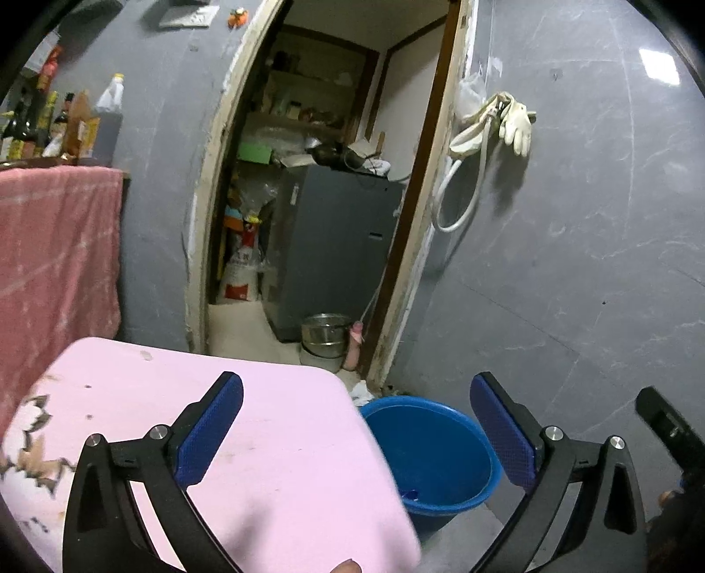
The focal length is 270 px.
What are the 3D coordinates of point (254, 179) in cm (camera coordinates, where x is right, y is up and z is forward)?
(-69.3, 81.8, 166.8)

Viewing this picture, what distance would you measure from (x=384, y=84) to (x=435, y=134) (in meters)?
1.219

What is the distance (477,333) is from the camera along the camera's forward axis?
811 millimetres

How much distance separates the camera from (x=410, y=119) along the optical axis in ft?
4.127

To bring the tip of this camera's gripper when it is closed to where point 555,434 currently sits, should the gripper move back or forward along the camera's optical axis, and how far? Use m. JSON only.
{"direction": "back", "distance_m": 0.070}

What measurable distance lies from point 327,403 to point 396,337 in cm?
75.0

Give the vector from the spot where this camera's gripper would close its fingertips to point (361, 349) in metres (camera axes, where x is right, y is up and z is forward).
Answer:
(0.030, -0.202, 1.077)

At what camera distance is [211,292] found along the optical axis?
1468mm

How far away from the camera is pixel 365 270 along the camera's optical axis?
1.330 meters

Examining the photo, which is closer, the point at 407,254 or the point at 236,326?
the point at 407,254

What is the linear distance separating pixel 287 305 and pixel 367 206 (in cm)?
59.4

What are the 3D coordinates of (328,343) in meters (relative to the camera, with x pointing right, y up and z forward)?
(-0.107, -0.191, 1.104)

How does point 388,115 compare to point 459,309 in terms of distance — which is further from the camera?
point 388,115

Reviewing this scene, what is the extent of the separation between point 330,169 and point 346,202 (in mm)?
172

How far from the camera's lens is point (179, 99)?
17.90 inches

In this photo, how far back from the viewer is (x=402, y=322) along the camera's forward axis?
3.394 ft

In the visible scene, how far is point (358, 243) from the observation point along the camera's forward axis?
125.8 cm

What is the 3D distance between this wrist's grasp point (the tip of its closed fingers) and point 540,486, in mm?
100

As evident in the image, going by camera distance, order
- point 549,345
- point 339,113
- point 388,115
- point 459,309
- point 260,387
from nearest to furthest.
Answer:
point 260,387 < point 549,345 < point 459,309 < point 388,115 < point 339,113

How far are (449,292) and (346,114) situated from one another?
1.688 metres

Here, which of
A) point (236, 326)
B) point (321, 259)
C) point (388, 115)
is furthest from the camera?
point (388, 115)

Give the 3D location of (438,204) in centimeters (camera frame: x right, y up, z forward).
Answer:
(25.4, 28.0, 75.7)

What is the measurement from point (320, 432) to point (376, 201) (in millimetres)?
1119

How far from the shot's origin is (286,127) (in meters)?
1.639

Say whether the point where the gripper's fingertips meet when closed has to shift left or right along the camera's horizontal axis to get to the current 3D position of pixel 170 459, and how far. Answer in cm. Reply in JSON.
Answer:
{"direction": "left", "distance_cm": 5.3}

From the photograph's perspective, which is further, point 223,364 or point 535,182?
point 535,182

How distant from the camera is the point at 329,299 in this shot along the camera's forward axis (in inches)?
51.53
